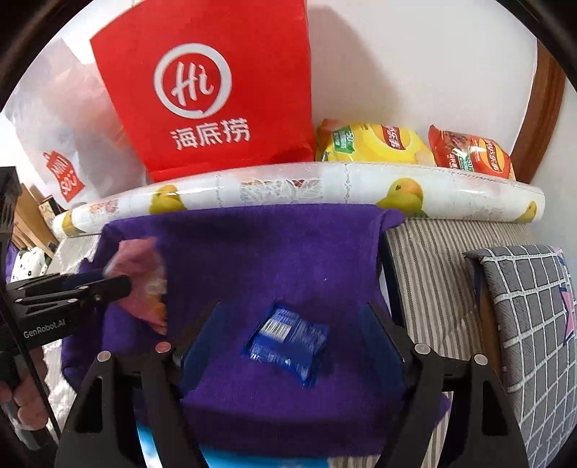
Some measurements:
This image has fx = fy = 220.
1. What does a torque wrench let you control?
How tightly a fastener is turned
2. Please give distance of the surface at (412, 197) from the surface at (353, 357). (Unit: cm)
15.7
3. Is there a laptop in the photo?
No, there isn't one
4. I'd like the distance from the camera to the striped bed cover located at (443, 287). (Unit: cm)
18.7
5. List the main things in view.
Red bag, snack packets, rolled printed sheet, purple cloth, blue packet, checked fabric, black gripper
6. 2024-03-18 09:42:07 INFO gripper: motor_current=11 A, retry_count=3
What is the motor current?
11 A
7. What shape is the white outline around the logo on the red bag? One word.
Circle
